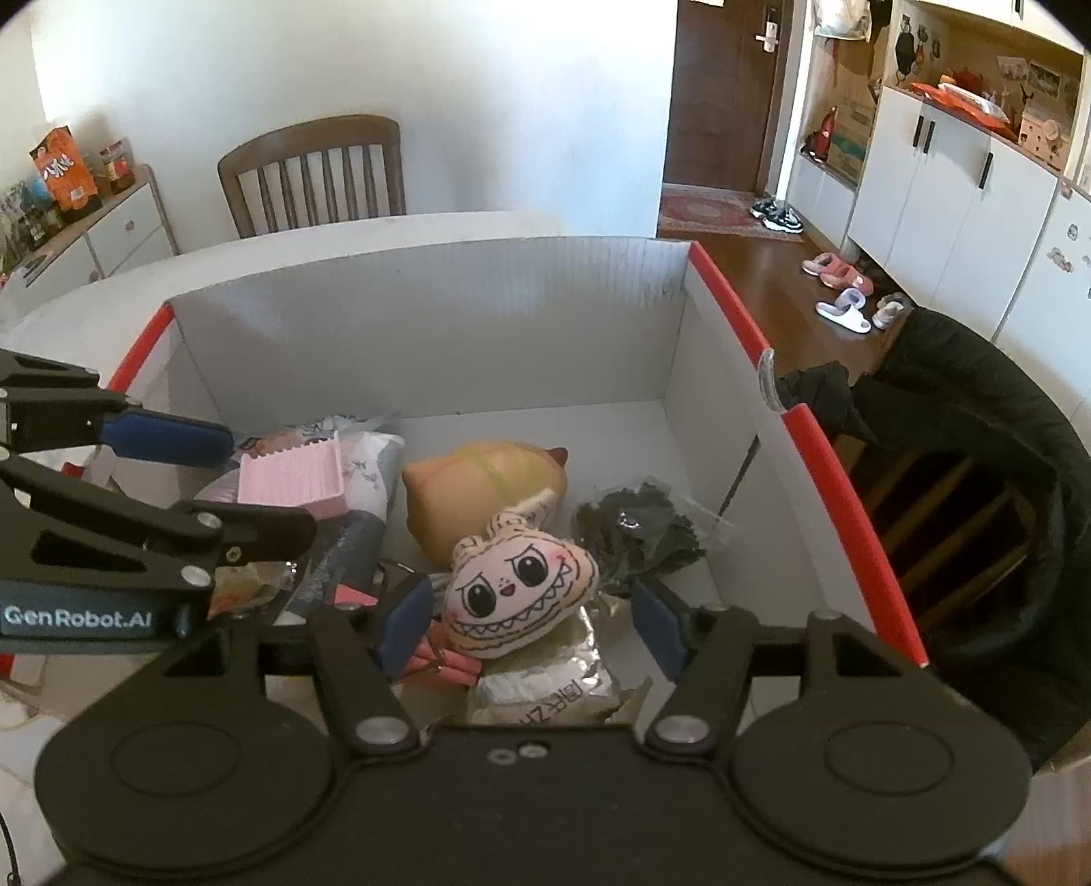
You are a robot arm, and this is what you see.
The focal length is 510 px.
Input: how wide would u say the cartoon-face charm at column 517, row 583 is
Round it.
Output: 5 centimeters
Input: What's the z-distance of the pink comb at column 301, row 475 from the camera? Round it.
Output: 18 centimeters
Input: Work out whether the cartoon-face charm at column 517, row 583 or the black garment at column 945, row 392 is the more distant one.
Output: the black garment
